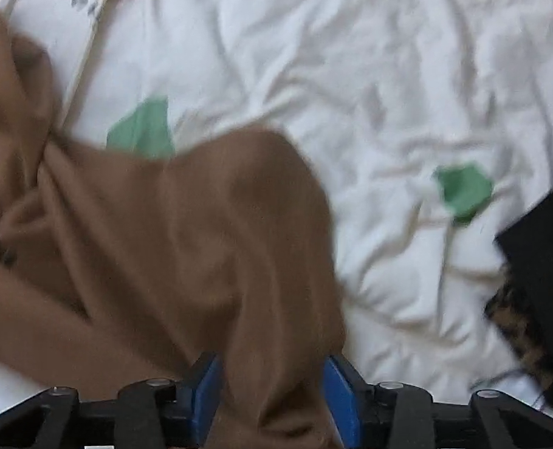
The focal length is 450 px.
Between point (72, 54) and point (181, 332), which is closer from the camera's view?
point (181, 332)

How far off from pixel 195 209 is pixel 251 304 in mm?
65

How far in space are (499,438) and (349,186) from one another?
22.9 centimetres

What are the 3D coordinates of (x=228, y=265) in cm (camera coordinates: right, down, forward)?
(-2.7, 2.3, 25.8)

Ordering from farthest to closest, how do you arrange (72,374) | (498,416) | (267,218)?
(267,218) > (72,374) > (498,416)

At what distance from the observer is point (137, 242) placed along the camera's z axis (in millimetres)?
255

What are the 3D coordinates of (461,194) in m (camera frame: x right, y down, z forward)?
(0.121, -0.021, 0.283)

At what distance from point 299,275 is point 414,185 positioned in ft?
0.32

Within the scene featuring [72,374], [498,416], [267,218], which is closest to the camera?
[498,416]

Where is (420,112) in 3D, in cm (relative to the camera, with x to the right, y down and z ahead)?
(9.9, -7.8, 29.9)

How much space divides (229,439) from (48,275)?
141 mm

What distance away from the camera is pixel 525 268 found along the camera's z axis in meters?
0.25

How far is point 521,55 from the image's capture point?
0.31 meters

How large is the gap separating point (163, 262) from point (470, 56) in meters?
0.26

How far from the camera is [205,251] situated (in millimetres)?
261

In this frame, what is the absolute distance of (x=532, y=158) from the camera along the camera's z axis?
11.40 inches

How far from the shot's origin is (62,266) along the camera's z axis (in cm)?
24.9

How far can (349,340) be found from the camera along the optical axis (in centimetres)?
26.1

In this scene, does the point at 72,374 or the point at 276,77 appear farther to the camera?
the point at 276,77

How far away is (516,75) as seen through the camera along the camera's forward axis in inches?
12.00

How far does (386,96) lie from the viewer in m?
0.30

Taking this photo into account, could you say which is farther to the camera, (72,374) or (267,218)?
(267,218)

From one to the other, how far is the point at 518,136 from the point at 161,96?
0.25 m
